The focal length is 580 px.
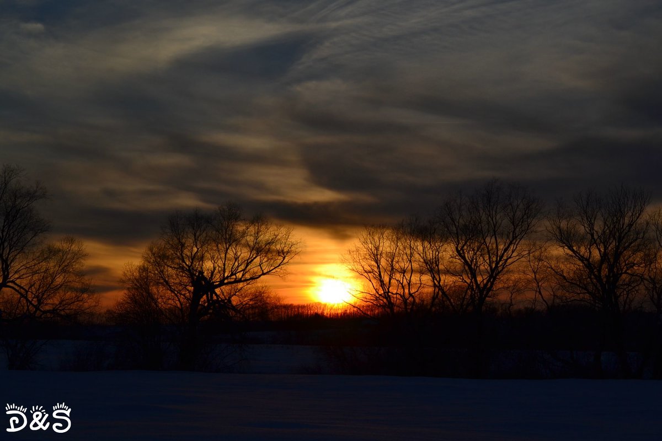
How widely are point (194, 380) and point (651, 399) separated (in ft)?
31.2

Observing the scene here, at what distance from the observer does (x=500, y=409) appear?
9.83 meters

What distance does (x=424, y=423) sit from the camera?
8.22 meters

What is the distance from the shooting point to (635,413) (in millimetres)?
9242

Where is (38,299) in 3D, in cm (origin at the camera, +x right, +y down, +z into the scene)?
(-1808, 486, 3591)

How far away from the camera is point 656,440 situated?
704 cm

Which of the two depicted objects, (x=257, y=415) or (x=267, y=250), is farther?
(x=267, y=250)

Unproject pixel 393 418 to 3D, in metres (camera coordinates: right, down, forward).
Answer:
(0.94, 2.98, 8.77)

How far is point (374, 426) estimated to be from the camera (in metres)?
7.73

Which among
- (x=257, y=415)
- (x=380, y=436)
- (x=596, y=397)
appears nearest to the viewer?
(x=380, y=436)

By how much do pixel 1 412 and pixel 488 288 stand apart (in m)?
33.7

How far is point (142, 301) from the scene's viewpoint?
38.1 meters

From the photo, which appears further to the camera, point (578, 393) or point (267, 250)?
point (267, 250)

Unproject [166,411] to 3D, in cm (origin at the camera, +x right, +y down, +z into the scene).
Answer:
(-243, 283, 861)

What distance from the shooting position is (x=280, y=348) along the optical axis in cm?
5888

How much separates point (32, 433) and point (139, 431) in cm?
117

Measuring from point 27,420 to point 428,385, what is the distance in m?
8.51

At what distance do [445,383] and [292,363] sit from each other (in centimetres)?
3145

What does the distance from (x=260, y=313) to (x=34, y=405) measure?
97.0 feet

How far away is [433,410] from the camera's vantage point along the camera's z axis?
968 cm

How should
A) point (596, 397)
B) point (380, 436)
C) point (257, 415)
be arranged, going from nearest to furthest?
1. point (380, 436)
2. point (257, 415)
3. point (596, 397)

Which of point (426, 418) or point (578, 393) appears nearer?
point (426, 418)

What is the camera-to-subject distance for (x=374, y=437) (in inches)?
264
